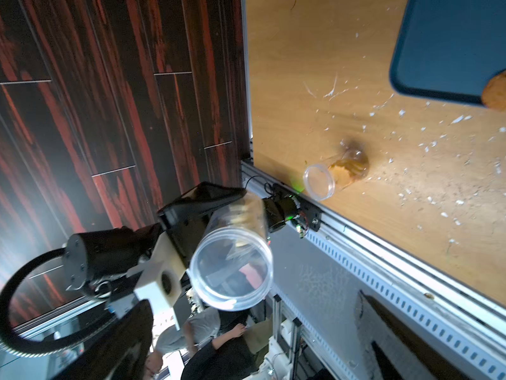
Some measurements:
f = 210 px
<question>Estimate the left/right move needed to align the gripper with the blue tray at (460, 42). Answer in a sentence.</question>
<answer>The lateral move that lines the hand up with the blue tray is 26.3 centimeters right.</answer>
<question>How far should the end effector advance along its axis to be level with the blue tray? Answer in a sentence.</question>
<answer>The forward distance from the fingertips along the tool axis to the blue tray is 25.9 centimeters.</answer>
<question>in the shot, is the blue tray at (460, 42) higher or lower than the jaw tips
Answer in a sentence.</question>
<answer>In the shot, the blue tray at (460, 42) appears higher than the jaw tips.</answer>
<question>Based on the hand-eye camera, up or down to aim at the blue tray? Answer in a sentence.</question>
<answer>As shown by the wrist cam, the gripper reaches the blue tray in aim by moving up.</answer>
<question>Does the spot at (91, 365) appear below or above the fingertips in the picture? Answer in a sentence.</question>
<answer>The spot at (91, 365) appears below the fingertips in the picture.</answer>
